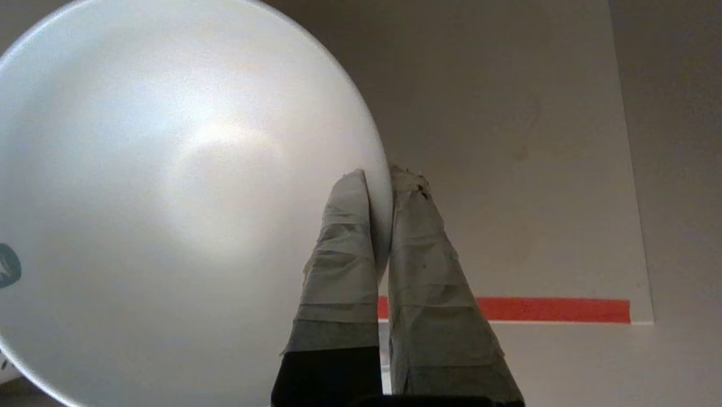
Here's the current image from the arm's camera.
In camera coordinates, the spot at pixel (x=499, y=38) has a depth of 22.4 centimeters.
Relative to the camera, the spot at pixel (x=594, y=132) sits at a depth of 21.8 centimeters.
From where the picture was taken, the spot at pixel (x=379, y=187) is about 11.4 centimeters away.
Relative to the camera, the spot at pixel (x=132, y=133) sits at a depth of 14.1 centimeters.
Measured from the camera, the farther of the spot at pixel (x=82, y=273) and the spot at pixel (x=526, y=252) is the spot at pixel (x=526, y=252).
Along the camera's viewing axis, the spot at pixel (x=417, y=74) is 21.9 centimeters out.
